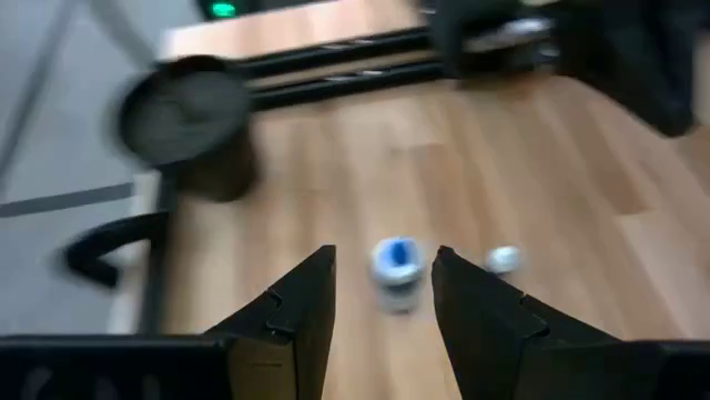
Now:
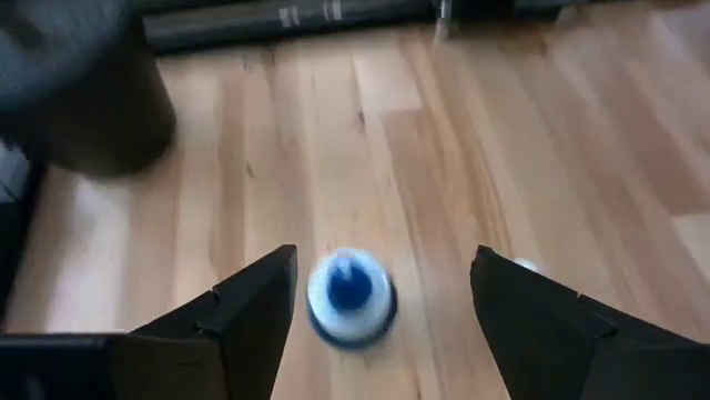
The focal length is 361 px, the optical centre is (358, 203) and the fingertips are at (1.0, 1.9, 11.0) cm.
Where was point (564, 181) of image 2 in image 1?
[541, 195]
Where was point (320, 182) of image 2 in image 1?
[366, 198]
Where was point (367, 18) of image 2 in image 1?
[395, 78]
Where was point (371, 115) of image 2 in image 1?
[400, 150]
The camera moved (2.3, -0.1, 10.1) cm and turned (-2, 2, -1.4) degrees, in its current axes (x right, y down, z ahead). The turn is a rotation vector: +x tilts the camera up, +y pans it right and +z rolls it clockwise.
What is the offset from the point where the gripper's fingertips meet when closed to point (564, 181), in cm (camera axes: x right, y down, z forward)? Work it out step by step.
In image 1: (541, 195)
Lens distortion: small
Corrected for the turn = (541, 195) rotated by (2, -2, 1.4) degrees = (526, 187)
Parallax in x = 526 − 564 = -38 px
Pixels from centre = 526 − 358 = 168 px
Depth = (focal length × move right − pixels from centre × move ahead) ÷ parallax = (361 × 2.3 − 168 × 10.1) ÷ (-38) = (830.3 − 1696.8) ÷ (-38) = -866.5 ÷ (-38) = 22.8 cm
Right of the camera = (x − centre x) × depth ÷ focal length = (564 − 358) × 22.8 ÷ 361 = 13.0 cm
Down from the camera = (y − centre y) × depth ÷ focal length = (181 − 203) × 22.8 ÷ 361 = -1.4 cm
From the fingertips = (right, down, depth) − fingertips = (13.0, -1.4, 22.8) − (1.0, 1.9, 11.0) = (12.0, -3.3, 11.8) cm
Between the fingers? no
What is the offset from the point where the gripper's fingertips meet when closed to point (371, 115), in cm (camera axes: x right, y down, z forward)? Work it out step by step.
In image 1: (400, 150)
Lens distortion: small
Corrected for the turn = (400, 150) rotated by (2, -2, 1.4) degrees = (389, 138)
Parallax in y = 138 − 115 = 23 px
Pixels from centre = 138 − 203 = -65 px
Depth = (focal length × move down − pixels from centre × move ahead) ÷ parallax = (361 × (-0.1) − (-65) × 10.1) ÷ 23 = (-36.1 − (-656.5)) ÷ 23 = 620.4 ÷ 23 = 27.0 cm
Right of the camera = (x − centre x) × depth ÷ focal length = (371 − 358) × 27.0 ÷ 361 = 1.0 cm
Down from the camera = (y − centre y) × depth ÷ focal length = (115 − 203) × 27.0 ÷ 361 = -6.6 cm
From the fingertips = (right, down, depth) − fingertips = (1.0, -6.6, 27.0) − (1.0, 1.9, 11.0) = (0.0, -8.5, 16.0) cm
Between the fingers? no
